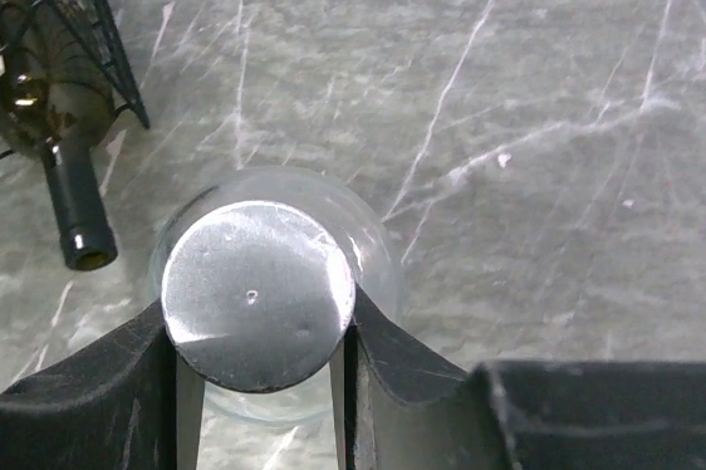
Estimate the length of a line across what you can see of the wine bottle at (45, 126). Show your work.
Actual span ≈ 6.9 cm
Endpoints: (10, 145), (111, 92)
Span in the image = √((111 − 10)² + (145 − 92)²) = 114 px
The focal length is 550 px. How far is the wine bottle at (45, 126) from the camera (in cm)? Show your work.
Distance = focal length × actual span / span in the image = 550 × 6.9 / 114 = 33.3 cm
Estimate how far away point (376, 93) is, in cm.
37.6
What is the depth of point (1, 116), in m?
0.33
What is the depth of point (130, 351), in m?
0.09
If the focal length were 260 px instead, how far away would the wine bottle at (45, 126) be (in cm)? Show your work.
Distance = focal length × actual span / span in the image = 260 × 6.9 / 114 = 15.7 cm
